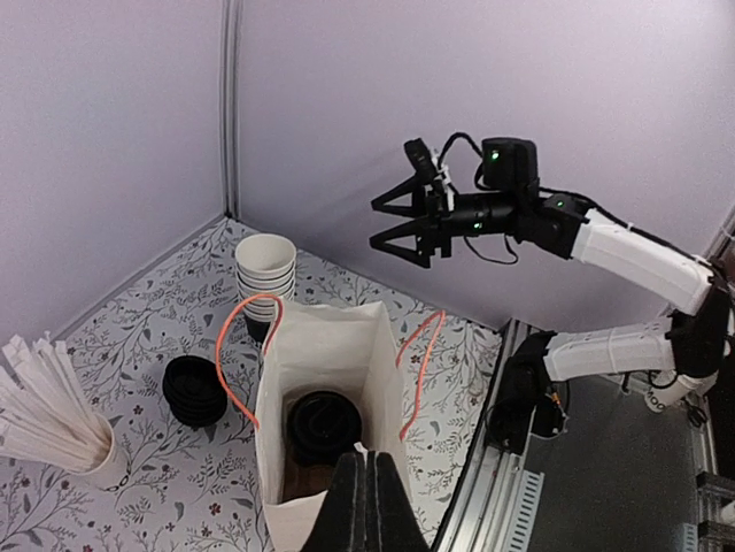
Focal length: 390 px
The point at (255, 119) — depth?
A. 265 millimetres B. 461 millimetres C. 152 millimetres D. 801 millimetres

D. 801 millimetres

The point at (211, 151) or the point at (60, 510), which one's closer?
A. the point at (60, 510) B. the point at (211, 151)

A. the point at (60, 510)

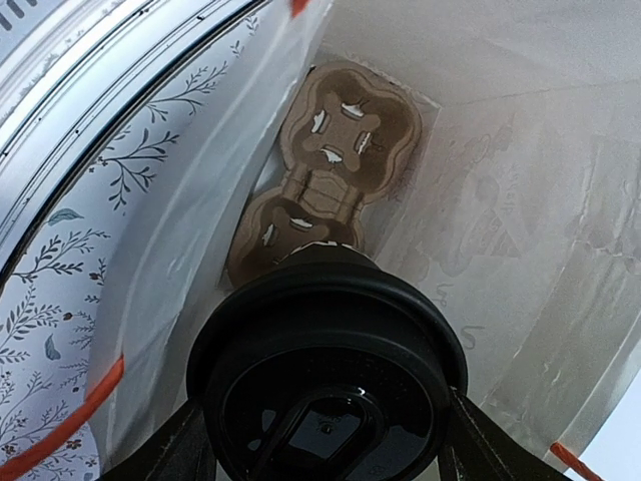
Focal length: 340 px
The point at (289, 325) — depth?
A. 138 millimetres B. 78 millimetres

B. 78 millimetres

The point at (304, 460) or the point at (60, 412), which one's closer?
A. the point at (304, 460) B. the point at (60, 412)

A. the point at (304, 460)

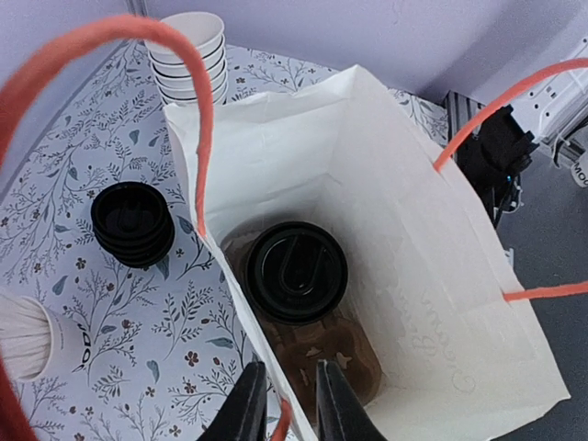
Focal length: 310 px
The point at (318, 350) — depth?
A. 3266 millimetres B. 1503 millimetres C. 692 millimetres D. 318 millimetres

D. 318 millimetres

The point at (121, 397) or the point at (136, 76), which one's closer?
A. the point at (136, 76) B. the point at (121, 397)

B. the point at (121, 397)

